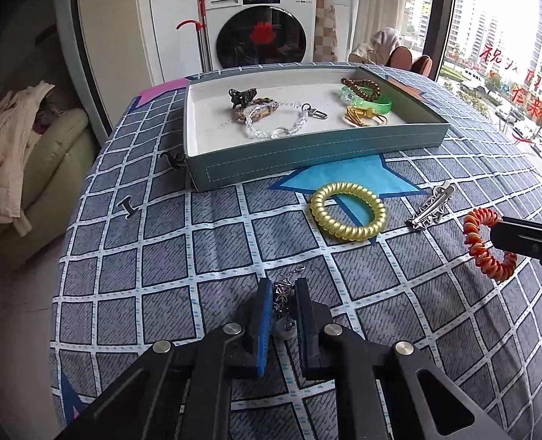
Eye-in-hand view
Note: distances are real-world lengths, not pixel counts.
* **point-to-point distance the spot at (251, 421)–the spot at (260, 203):** 14.2 centimeters
* **depth to the spot at (316, 312):** 8.8 centimeters
* **distance between the spot at (316, 312) and the spot at (291, 379):** 4.3 centimeters
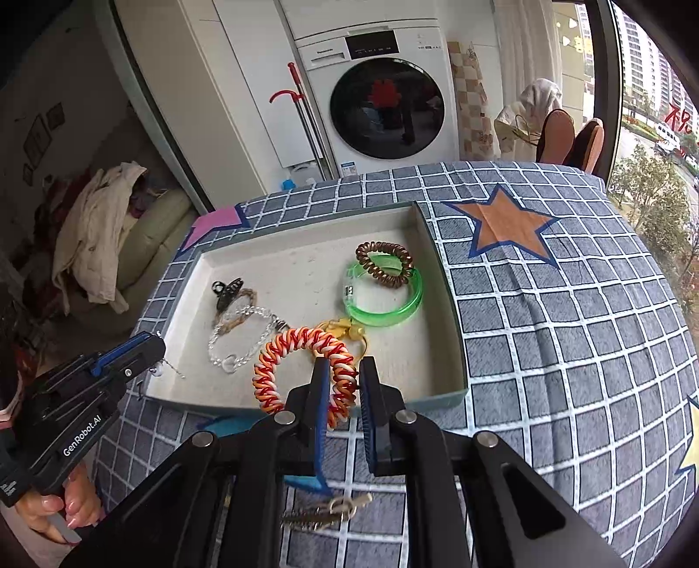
* **point-to-point distance the spot at (192, 387)–the spot at (434, 150):** 126.5 centimeters
* **depth to the spot at (415, 365):** 19.7 centimeters
* **distance between the spot at (335, 133) and the spot at (186, 103):** 64.9 centimeters
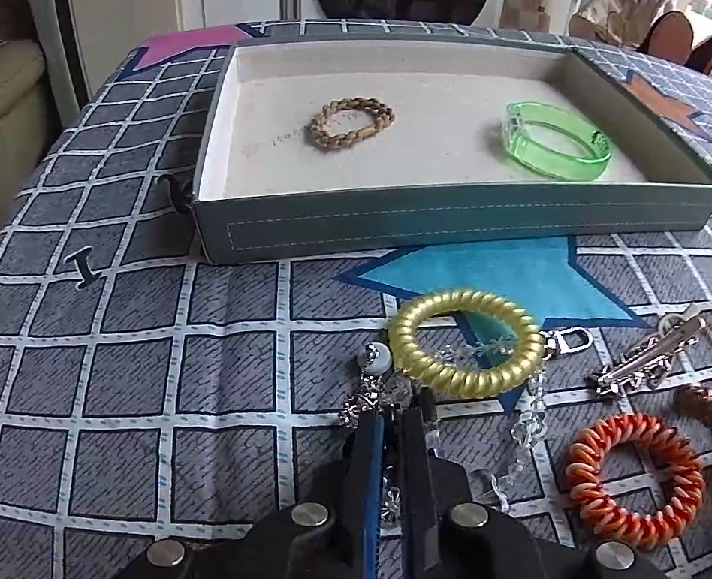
* **point-to-point distance the spot at (610, 508)–the spot at (608, 425):** 3.0 centimeters
* **depth to the spot at (610, 508):** 11.9 centimeters
* **distance between the spot at (656, 161) and the spot at (157, 223):** 31.3 centimeters
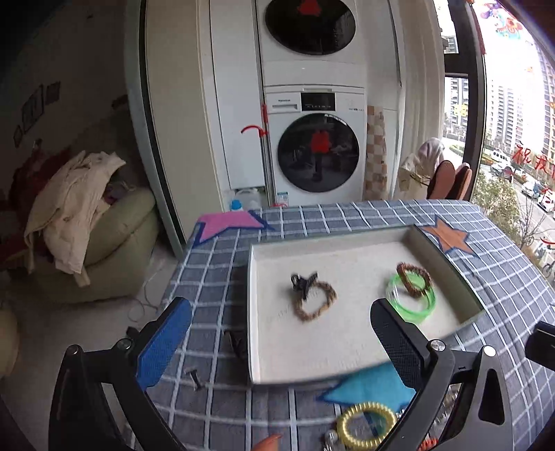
* **point-to-point distance the spot at (296, 252)–the spot at (152, 88):** 90.5 centimeters
* **depth to the spot at (259, 255):** 26.9 centimeters
* **distance between the spot at (312, 402) and the spot at (259, 255):** 18.3 centimeters
